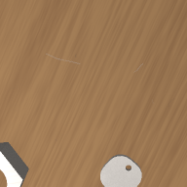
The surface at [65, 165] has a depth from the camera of 316 mm.
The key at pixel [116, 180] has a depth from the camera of 312 mm.
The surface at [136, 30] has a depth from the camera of 297 mm.
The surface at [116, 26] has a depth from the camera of 297 mm.
